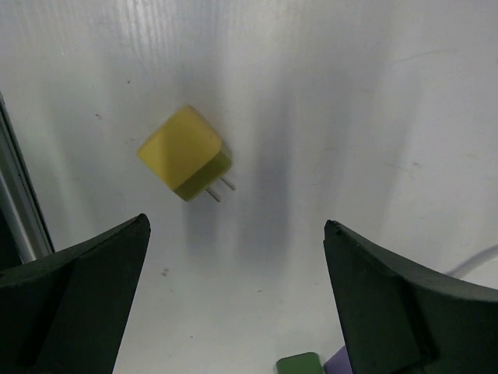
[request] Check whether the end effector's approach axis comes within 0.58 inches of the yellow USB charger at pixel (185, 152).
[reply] Nope.
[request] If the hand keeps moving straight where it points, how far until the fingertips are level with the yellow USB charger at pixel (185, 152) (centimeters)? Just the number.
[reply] 4.8
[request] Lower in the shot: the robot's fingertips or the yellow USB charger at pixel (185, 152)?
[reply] The robot's fingertips.
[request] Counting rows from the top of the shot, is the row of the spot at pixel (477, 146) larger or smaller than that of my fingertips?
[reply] Smaller.
